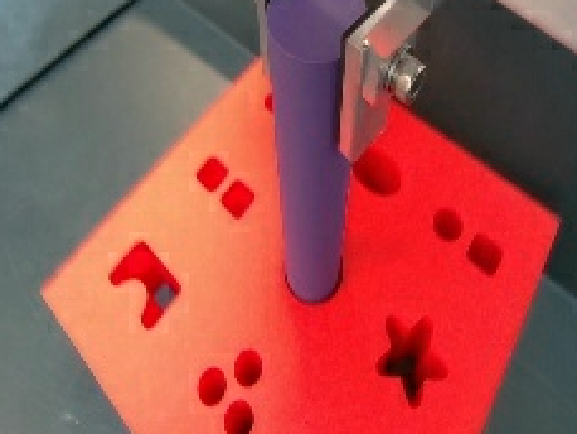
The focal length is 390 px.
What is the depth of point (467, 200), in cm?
25.6
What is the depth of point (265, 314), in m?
0.226
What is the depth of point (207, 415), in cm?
20.2
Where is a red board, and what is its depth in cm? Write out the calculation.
Position in the image: (180, 304)
Opposite edges: (98, 229), (499, 380)
Apparent span = √((499 - 98)² + (380 - 229)²) = 428 px
Physical span ≈ 24.7 cm
Distance = focal length · physical span / apparent span = 390 · 24.7 / 428 = 22.5 cm
